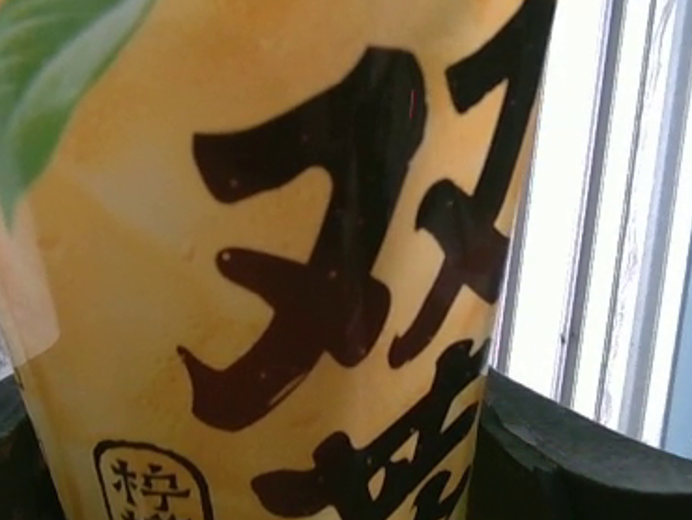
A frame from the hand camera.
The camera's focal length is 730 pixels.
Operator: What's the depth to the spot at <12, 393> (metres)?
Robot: approximately 0.091 m
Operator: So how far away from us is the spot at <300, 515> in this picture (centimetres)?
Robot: approximately 6.7 cm
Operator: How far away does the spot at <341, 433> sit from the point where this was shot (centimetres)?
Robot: approximately 6.4 cm
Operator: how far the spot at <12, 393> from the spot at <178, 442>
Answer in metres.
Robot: approximately 0.042 m
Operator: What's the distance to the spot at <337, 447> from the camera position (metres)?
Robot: approximately 0.065 m
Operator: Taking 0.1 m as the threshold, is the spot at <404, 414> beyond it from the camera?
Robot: no
